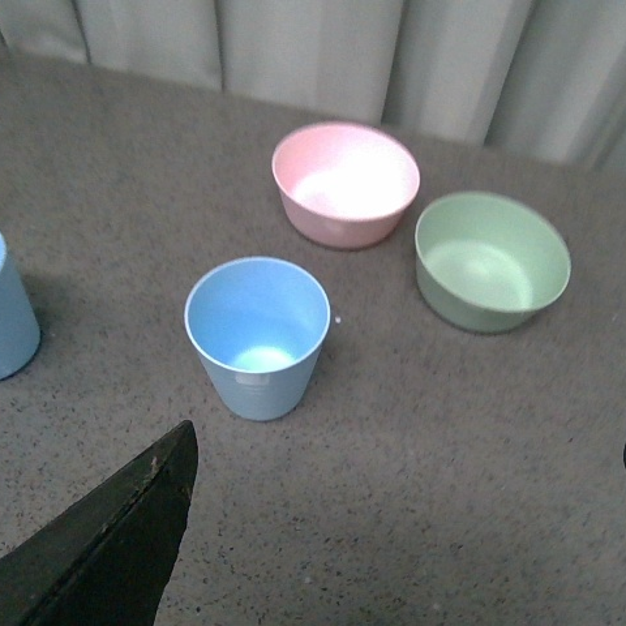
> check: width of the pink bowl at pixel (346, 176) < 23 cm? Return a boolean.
true
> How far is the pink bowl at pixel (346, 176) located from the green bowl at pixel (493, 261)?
15.4 cm
